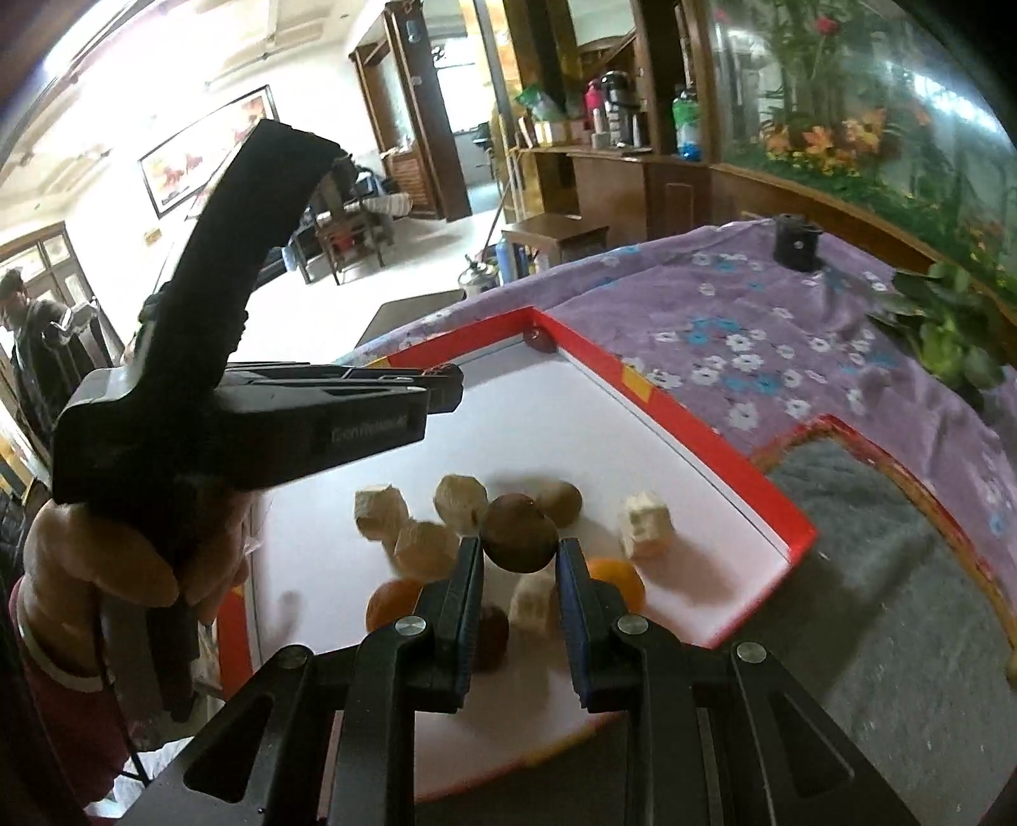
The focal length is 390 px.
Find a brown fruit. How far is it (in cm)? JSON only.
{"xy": [517, 534], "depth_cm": 11.3}
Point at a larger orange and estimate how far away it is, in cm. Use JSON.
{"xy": [620, 572], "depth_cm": 13.7}
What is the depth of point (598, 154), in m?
1.197
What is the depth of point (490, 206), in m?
3.390
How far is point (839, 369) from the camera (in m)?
0.235
